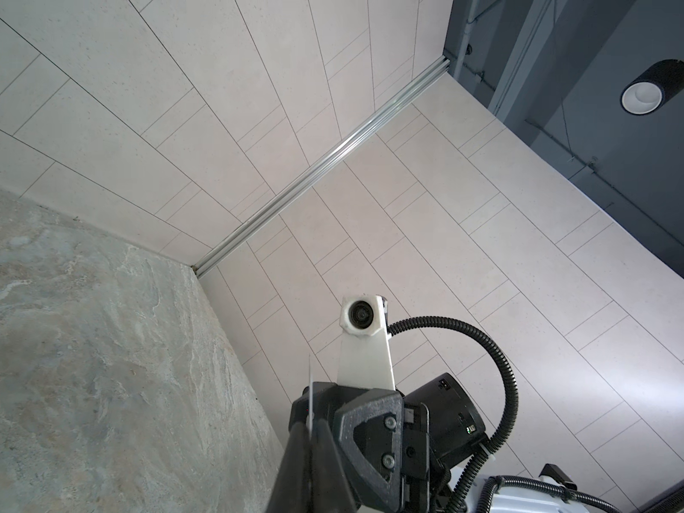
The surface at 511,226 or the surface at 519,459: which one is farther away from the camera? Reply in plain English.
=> Probably the surface at 511,226.
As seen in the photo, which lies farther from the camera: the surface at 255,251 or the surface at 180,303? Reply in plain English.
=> The farther one is the surface at 255,251.
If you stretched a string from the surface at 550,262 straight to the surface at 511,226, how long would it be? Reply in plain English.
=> Just about 11.3 centimeters.
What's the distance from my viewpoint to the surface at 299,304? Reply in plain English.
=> Roughly 80.8 centimeters from the viewpoint.
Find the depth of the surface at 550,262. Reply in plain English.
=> Looks like 73.6 centimeters.
